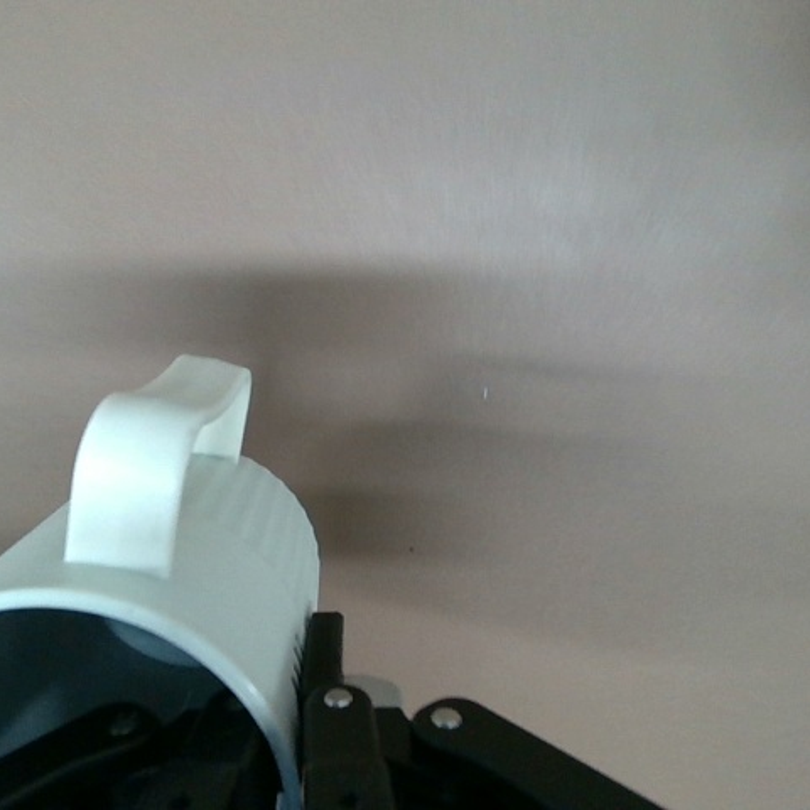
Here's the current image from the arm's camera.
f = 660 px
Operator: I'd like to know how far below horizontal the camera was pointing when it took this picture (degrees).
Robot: 78
